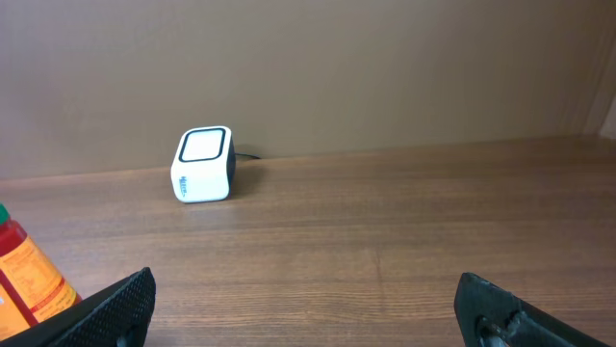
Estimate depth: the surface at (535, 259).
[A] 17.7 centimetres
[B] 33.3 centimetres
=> [B] 33.3 centimetres
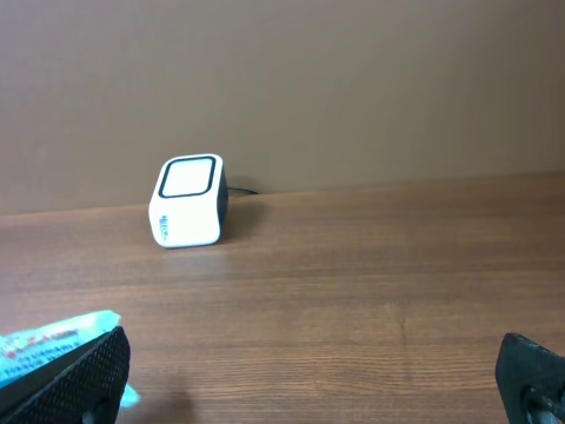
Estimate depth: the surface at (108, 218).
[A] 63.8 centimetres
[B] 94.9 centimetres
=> [A] 63.8 centimetres
